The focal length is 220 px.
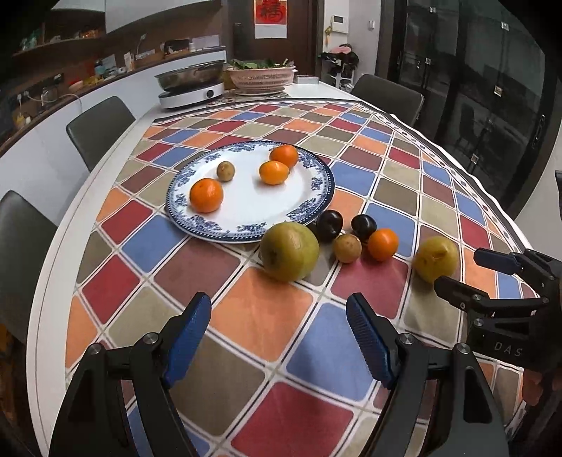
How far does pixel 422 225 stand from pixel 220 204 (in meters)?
0.254

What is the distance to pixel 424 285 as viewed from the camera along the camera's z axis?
18.0 cm

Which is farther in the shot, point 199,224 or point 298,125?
point 298,125

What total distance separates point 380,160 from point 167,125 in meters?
0.539

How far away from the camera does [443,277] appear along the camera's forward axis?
0.131 metres

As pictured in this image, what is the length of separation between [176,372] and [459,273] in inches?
11.08

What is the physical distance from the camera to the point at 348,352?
0.480 feet

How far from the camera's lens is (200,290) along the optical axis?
7.16 inches

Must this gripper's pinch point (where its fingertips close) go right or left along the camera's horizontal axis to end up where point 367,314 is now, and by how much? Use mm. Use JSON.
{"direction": "right", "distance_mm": 43}

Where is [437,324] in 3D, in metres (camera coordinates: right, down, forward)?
(0.150, 0.081, 0.152)

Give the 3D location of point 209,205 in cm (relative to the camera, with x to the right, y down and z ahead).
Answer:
(-7.5, -3.7, 22.6)

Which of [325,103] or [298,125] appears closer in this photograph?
[298,125]

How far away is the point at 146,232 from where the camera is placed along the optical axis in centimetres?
22.7

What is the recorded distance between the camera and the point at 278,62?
1.721 meters

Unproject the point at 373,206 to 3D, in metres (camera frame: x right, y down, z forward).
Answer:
(0.121, -0.041, 0.254)

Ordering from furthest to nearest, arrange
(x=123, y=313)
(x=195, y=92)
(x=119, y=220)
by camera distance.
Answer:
(x=195, y=92)
(x=119, y=220)
(x=123, y=313)

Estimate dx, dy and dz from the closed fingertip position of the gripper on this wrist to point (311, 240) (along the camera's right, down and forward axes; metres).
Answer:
(0.027, -0.033, 0.040)

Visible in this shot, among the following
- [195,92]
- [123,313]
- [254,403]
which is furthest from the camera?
[195,92]

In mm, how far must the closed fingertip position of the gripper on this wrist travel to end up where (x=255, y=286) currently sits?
59

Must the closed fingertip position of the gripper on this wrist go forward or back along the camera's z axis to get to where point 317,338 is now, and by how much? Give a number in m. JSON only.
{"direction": "forward", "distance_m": 0.025}

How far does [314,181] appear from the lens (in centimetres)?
27.0

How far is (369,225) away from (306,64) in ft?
8.123

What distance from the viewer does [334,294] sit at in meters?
0.180

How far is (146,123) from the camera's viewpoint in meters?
0.533

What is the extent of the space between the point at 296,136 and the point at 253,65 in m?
0.563

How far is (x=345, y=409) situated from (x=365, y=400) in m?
0.016

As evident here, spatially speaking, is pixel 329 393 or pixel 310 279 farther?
pixel 310 279
